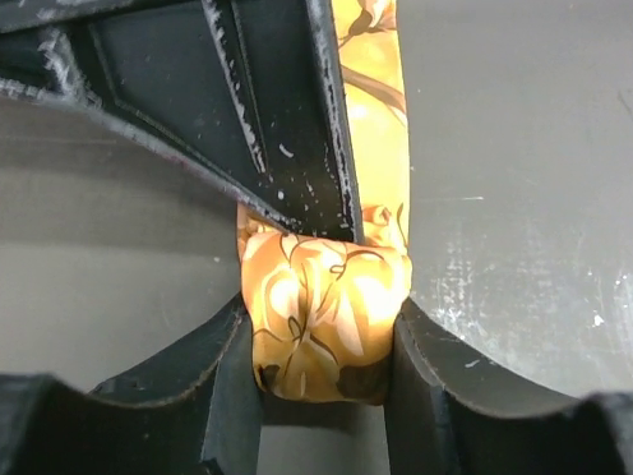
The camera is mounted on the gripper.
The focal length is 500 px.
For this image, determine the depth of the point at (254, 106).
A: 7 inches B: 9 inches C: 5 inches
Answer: C
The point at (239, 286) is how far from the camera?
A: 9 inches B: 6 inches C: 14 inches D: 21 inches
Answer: B
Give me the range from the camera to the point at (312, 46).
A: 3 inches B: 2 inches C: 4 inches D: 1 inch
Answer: C
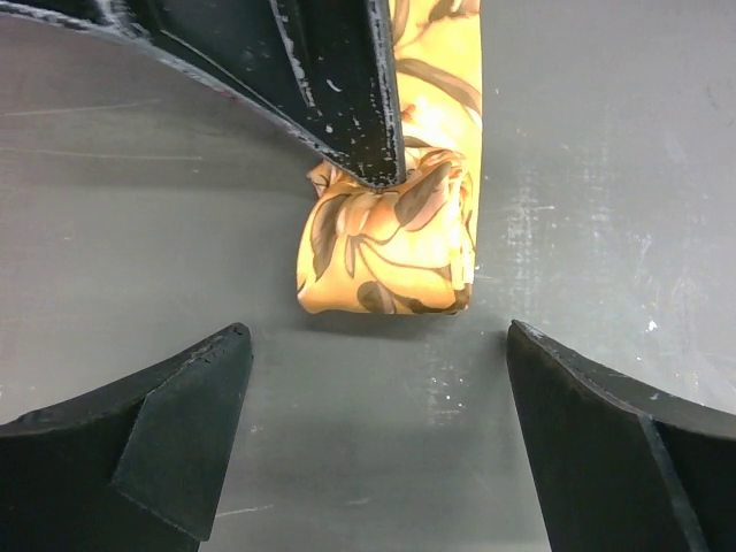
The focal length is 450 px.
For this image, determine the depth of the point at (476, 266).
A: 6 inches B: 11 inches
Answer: A
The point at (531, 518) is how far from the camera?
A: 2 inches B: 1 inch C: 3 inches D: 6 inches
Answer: D
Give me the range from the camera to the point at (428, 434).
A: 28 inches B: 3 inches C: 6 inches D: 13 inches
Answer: C
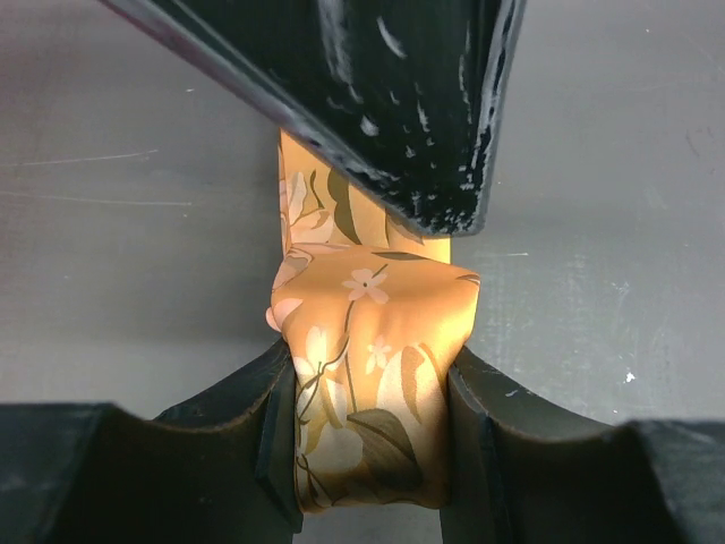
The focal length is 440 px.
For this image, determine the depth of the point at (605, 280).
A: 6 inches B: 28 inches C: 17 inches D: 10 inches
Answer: A
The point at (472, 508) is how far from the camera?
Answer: 3 inches
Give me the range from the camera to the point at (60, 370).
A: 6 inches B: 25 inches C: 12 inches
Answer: A
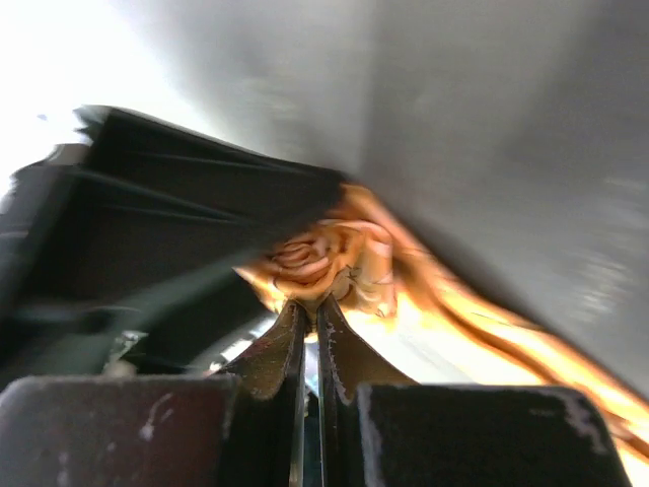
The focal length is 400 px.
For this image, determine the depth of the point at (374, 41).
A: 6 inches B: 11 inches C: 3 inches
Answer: C
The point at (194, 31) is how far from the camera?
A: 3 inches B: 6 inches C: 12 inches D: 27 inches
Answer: B
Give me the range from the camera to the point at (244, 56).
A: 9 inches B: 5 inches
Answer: B
